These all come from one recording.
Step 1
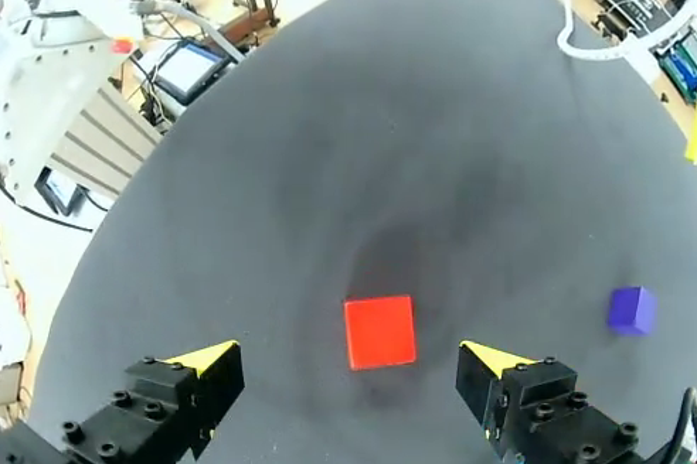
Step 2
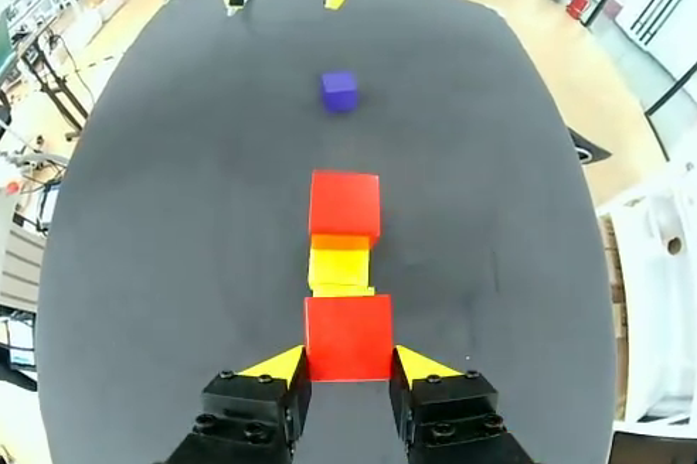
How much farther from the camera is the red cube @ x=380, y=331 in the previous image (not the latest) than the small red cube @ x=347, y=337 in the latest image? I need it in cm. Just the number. 2.1
